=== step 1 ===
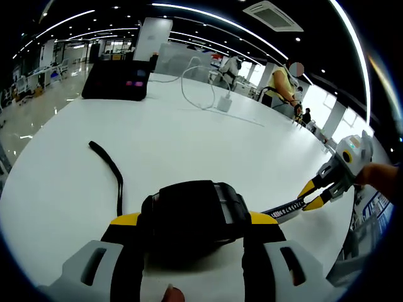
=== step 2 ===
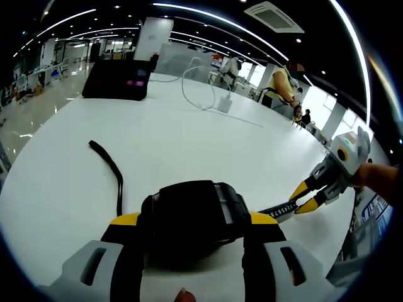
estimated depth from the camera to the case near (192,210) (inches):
2.9
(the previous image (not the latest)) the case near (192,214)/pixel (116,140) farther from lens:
pixel (116,140)
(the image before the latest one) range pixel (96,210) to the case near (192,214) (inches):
5.0
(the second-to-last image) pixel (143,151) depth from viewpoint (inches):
8.7
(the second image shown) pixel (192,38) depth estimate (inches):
182.0
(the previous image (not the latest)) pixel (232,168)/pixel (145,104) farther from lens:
pixel (145,104)
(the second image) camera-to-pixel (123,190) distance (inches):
6.0
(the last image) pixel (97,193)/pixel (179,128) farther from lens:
pixel (179,128)
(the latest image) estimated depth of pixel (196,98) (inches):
21.4
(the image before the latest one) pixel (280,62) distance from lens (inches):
153.8
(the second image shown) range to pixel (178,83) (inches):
27.8
